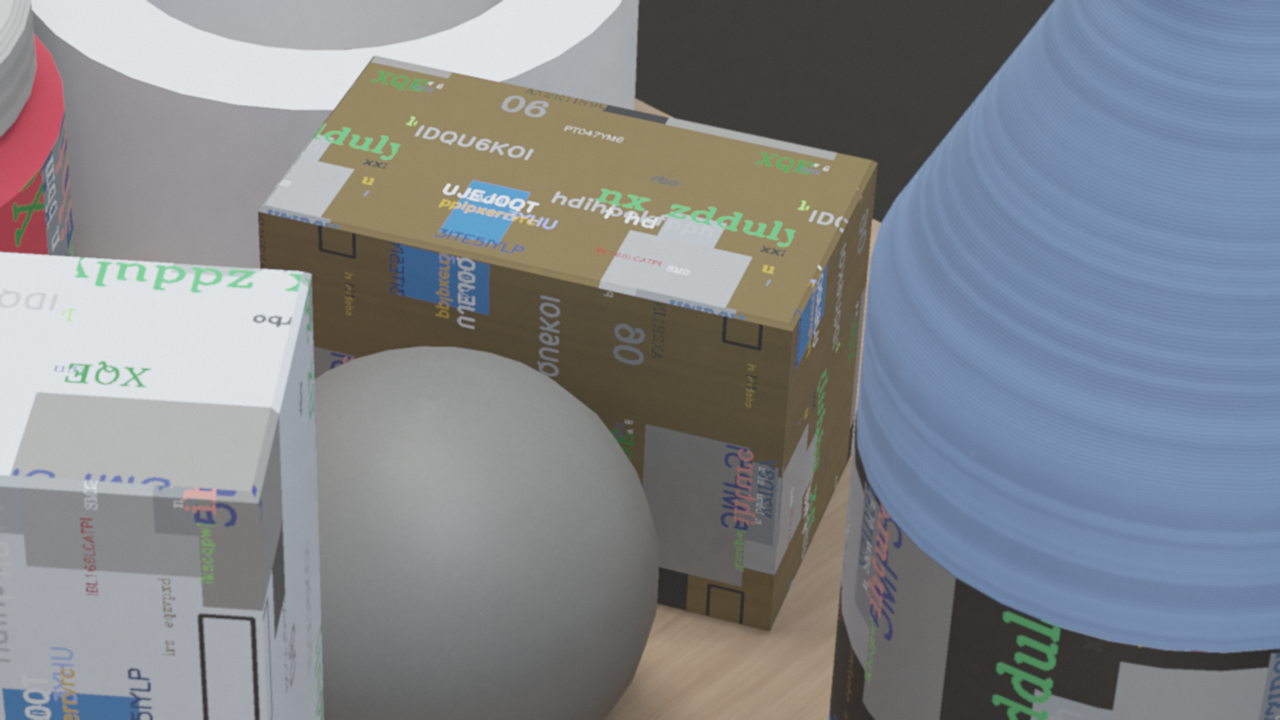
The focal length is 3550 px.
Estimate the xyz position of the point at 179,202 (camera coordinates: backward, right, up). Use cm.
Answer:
(-61.2, -7.9, 2.7)

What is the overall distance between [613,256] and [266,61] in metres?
0.095

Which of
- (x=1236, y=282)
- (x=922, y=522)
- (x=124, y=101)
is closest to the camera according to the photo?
(x=1236, y=282)

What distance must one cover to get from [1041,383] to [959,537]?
0.023 meters

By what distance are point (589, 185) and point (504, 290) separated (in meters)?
0.025

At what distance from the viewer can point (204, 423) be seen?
0.359 metres

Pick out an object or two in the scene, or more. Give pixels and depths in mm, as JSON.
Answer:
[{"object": "ball", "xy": [475, 543], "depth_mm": 492}]

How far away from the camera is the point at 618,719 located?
549 mm

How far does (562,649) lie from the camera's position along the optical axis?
1.637ft

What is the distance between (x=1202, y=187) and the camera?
354 mm

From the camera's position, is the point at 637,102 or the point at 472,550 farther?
the point at 637,102

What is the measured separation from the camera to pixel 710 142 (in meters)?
0.567

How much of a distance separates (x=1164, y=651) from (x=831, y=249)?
0.182 metres

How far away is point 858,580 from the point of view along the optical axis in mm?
401

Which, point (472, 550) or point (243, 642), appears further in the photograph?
point (472, 550)

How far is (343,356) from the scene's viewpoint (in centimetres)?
56.1

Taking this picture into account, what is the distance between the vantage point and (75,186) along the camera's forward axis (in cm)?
62.8

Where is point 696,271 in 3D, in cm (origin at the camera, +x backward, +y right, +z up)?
(-53.9, 0.9, 1.3)
